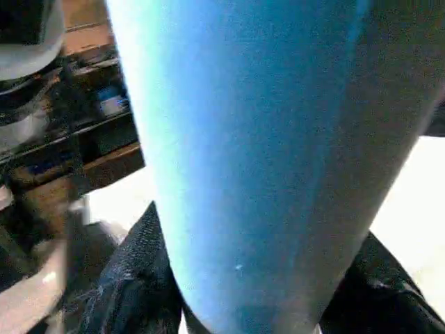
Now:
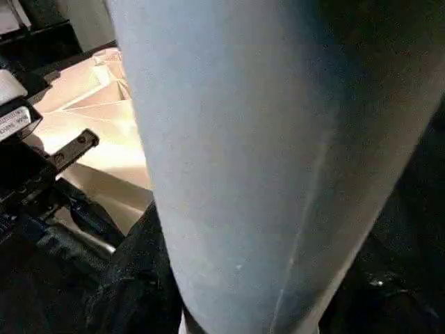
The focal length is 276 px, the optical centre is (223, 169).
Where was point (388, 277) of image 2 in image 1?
on the gripper
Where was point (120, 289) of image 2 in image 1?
on the gripper
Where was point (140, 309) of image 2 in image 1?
on the gripper
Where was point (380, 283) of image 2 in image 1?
on the gripper
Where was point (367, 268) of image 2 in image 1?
on the gripper
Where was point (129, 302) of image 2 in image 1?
on the gripper
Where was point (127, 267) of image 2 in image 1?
on the gripper
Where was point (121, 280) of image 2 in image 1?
on the gripper
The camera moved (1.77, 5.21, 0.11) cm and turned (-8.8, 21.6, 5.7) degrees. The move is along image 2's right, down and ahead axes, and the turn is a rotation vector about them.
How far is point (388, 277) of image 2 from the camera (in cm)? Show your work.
Match in image 1: it moves with the camera, so can't triangulate
Depth by eye ≈ 7.0 cm
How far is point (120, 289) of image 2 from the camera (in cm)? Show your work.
Match in image 1: it moves with the camera, so can't triangulate
Depth by eye ≈ 6.3 cm
